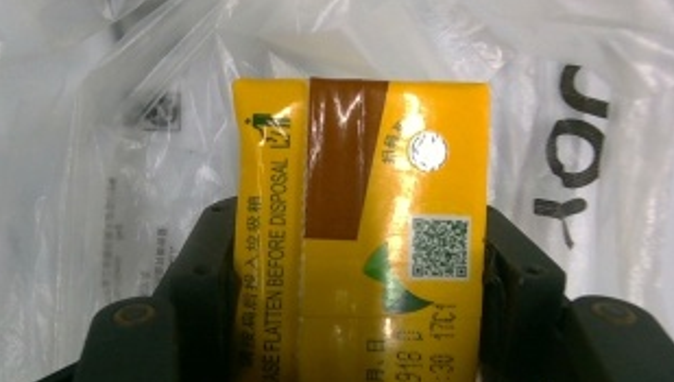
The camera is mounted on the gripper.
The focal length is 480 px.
Input: which one is more distant point 107,206 or the juice carton at 360,284
Output: Point 107,206 lies farther out.
Input: Which lies at the greater depth: point 62,230 or point 186,345?
Output: Point 62,230.
Input: I'm checking: point 221,134 further than 40 cm from the camera? Answer yes or no.
Output: No.
